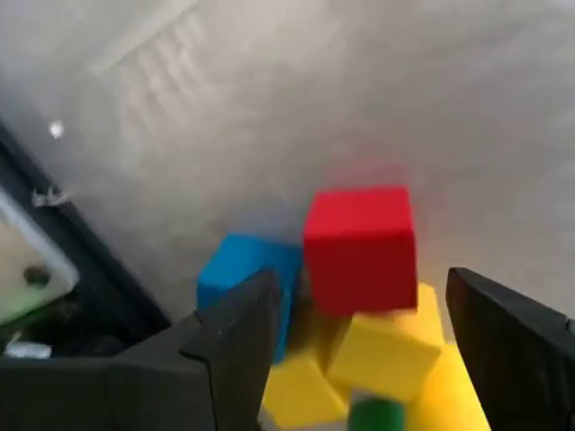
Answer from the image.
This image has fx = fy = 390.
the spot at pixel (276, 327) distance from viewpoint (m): 0.100
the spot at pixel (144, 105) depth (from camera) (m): 0.131
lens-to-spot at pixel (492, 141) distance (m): 0.115
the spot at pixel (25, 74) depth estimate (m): 0.134
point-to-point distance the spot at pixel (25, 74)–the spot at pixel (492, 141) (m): 0.152
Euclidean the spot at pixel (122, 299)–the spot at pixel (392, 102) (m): 0.130
